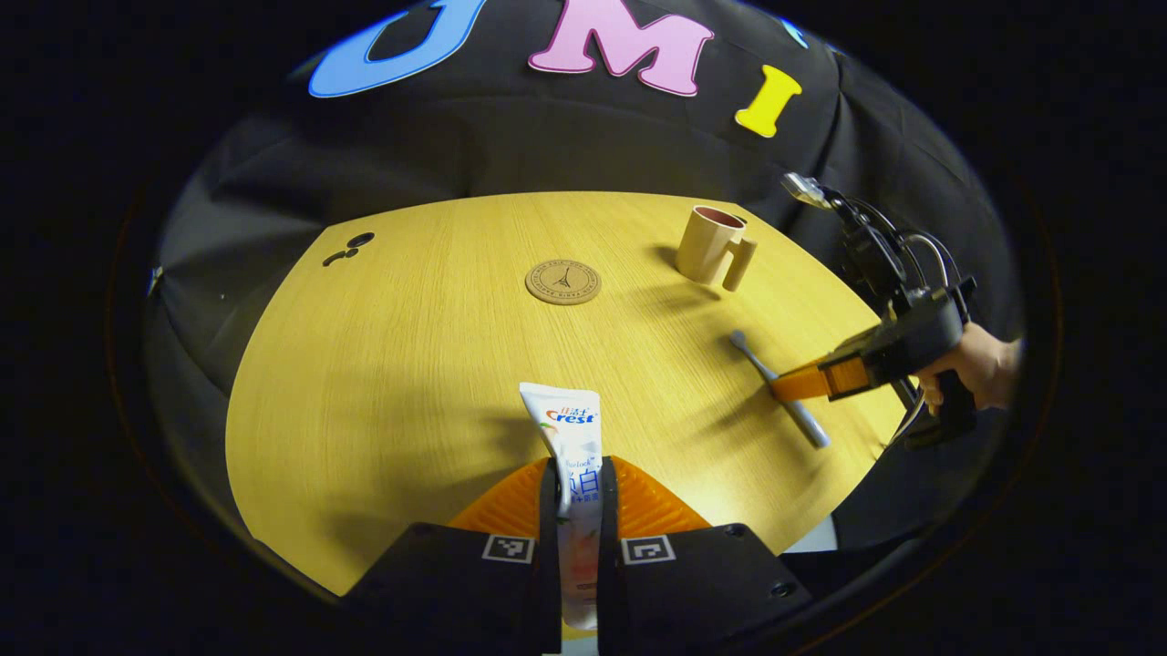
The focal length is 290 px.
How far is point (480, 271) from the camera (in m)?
0.340
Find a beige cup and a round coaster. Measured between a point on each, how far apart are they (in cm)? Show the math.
Beige cup: pixel (715, 229), depth ≈ 31.3 cm
Round coaster: pixel (561, 279), depth ≈ 34.2 cm
Difference across the image ≈ 20.3 cm
Depth difference = 34.2 - 31.3 = 2.9 cm
Distance = √(difference across the image² + depth difference²) = √(20.3² + 2.9²) = 20.5 cm
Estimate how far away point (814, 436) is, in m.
0.216
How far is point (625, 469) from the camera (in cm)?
11.9
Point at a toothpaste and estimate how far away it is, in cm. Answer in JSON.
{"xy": [565, 408], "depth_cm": 14.1}
